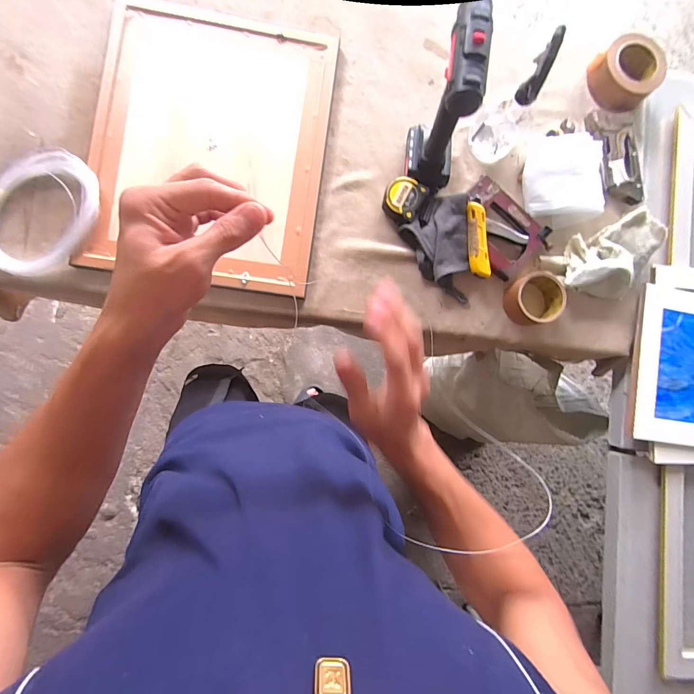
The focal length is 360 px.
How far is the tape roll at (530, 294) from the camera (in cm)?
61.5
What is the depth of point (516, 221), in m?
0.620
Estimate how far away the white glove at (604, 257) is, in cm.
63.9
